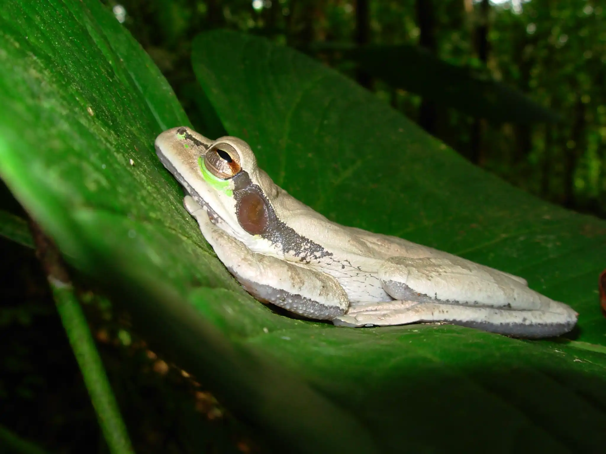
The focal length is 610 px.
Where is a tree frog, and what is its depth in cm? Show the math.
Location: (340, 254)
Edges: (158, 154), (561, 333)
Size in the image = sqrt((561 - 158)^2 + (333 - 154)^2) = 441 px
Real size ≈ 6.0 cm
Distance = focal length * real size / size in the image = 610 * 6.0 / 441 = 8.3 cm
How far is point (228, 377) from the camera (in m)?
0.04
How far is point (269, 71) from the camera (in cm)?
11.4
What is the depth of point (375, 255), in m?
0.09
